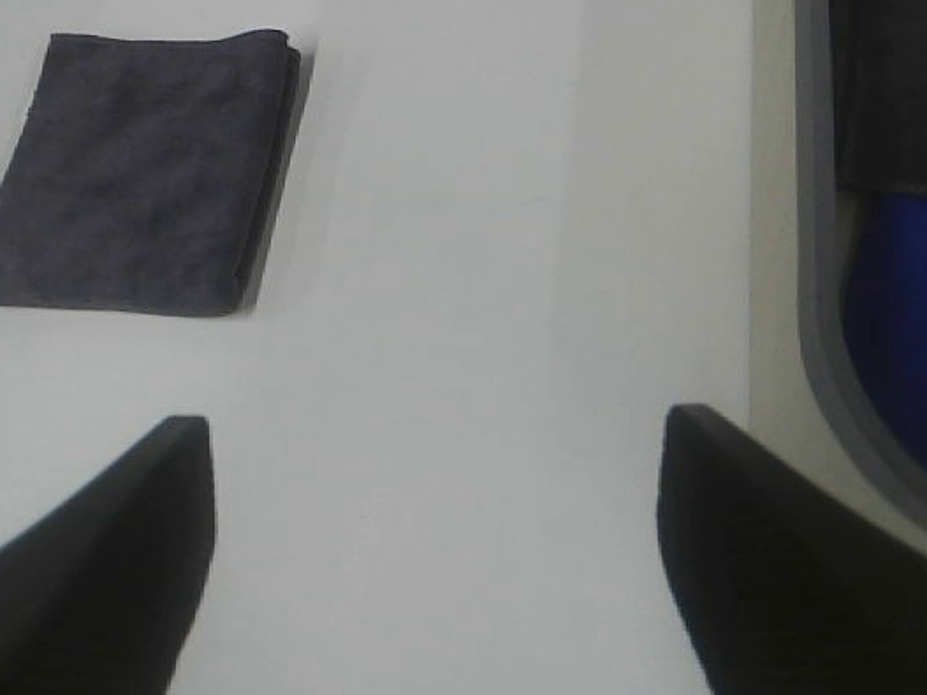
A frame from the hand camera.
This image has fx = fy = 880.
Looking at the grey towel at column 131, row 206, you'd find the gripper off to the right in this shot.
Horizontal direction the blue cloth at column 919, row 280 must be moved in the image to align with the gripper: left.
